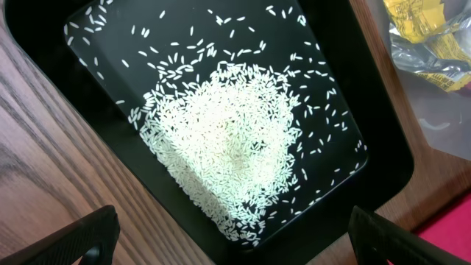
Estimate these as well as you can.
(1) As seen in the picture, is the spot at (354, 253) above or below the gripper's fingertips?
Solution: Below.
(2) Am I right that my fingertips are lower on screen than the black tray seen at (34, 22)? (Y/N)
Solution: Y.
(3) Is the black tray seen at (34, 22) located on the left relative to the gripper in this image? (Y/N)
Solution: Y.
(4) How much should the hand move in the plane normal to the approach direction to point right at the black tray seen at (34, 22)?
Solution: 11.9cm left, 6.9cm up.
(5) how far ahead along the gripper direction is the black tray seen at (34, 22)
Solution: 8.5cm.
